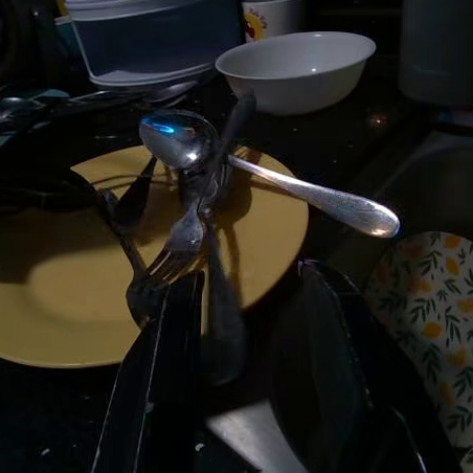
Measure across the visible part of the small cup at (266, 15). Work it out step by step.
Physical size: about 7.6 cm
Edges: (244, 19), (305, 10)
Apparent size = sqrt((305 - 244)^2 + (19 - 10)^2) = 62 px
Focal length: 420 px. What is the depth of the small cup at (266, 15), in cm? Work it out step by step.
Depth = focal length * physical size / apparent size = 420 * 7.6 / 62 = 51.5 cm
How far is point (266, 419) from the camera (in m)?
0.175
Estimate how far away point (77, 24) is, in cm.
53.4
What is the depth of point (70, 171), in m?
0.289
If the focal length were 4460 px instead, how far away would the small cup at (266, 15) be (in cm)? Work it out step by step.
Depth = focal length * physical size / apparent size = 4460 * 7.6 / 62 = 546.7 cm
